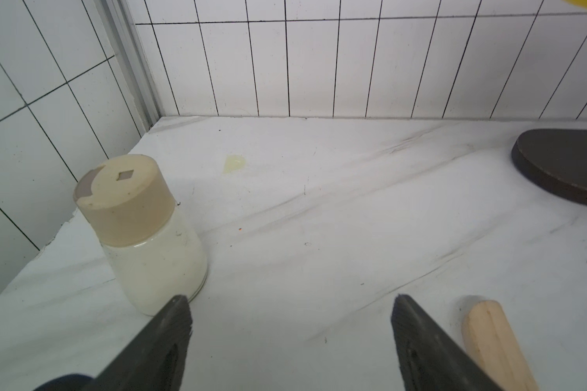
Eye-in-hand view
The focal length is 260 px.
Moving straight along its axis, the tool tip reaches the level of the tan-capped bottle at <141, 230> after 6.2 centimeters.
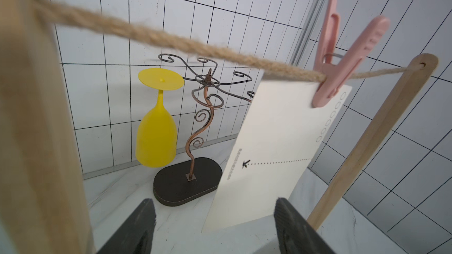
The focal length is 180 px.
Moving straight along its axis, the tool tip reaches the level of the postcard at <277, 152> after 5.7 centimeters.
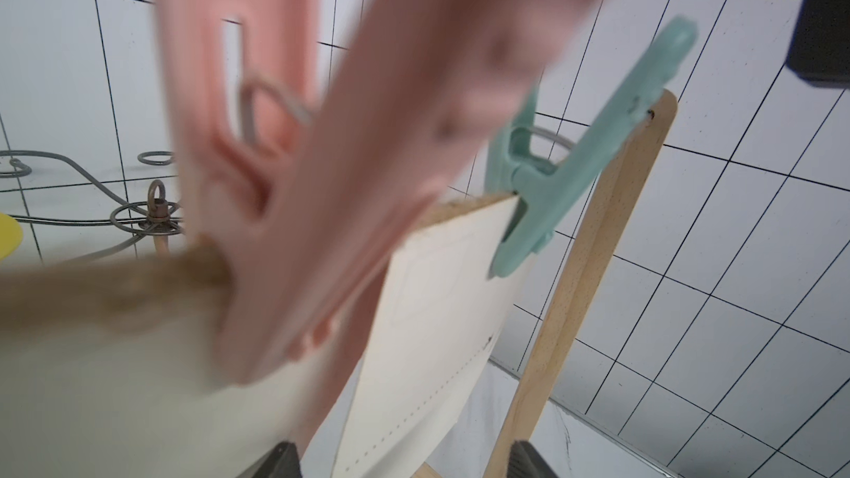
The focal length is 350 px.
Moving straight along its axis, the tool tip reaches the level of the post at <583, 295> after 16.4 centimeters.
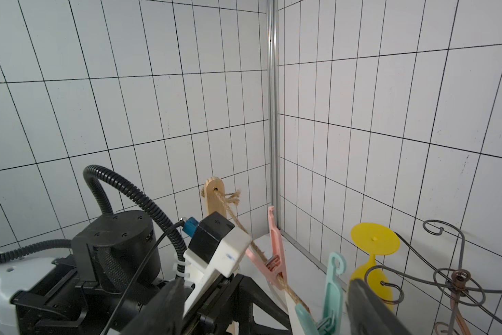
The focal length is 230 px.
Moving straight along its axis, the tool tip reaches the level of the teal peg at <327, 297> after 4.4 centimeters.
